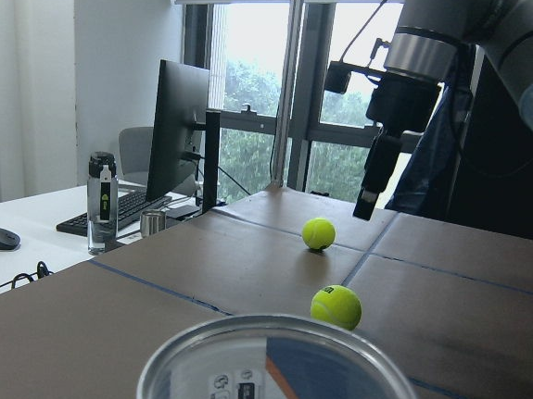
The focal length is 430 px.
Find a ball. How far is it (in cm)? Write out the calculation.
Location: (336, 305)
Edges: (313, 297), (360, 312)
Span in the image = sqrt((360 - 313)^2 + (312 - 297)^2) = 49 px
True span: about 6.5 cm
Depth = focal length * true span / span in the image = 430 * 6.5 / 49 = 57.0 cm
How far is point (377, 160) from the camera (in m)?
0.437
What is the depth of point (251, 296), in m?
0.678
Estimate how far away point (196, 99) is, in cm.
119.2
